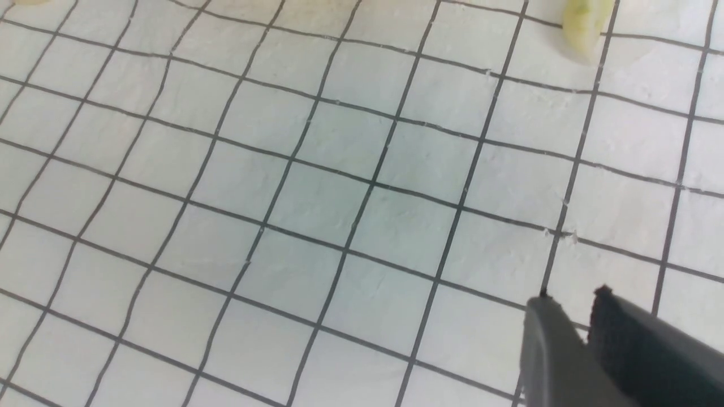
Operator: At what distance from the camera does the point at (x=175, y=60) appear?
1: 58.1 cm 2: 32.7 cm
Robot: 2: 32.7 cm
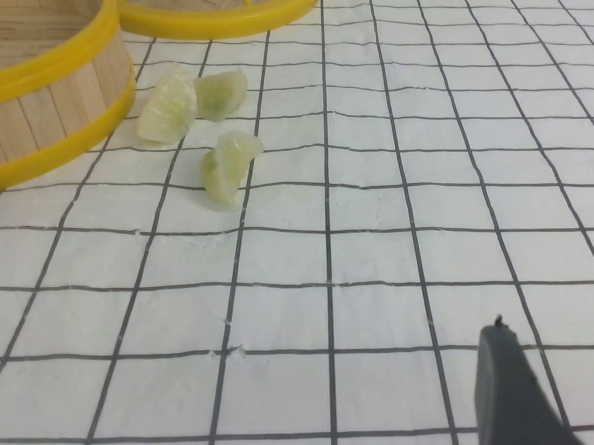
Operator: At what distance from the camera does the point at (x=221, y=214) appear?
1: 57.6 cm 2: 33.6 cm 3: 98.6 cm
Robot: 2: 33.6 cm
